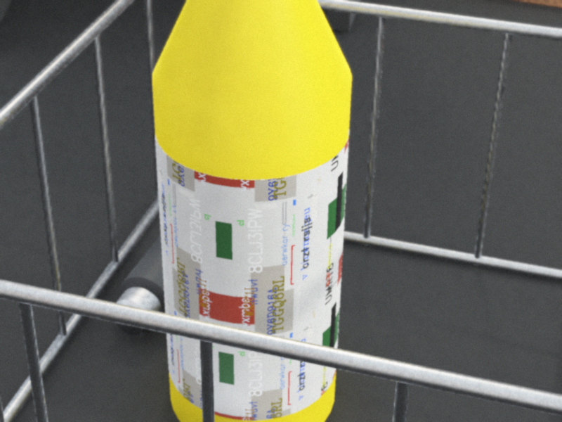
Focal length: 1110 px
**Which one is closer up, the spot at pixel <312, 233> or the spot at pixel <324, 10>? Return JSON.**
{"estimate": "spot at pixel <312, 233>"}

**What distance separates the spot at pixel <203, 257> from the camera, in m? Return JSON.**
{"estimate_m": 0.349}

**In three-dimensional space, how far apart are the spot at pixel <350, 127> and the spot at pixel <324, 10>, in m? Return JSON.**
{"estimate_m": 0.151}

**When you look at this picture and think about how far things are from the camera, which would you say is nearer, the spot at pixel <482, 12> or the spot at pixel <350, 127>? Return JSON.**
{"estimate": "spot at pixel <350, 127>"}

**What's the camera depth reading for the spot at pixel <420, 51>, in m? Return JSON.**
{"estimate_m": 0.662}

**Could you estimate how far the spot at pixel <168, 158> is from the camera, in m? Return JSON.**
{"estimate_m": 0.340}

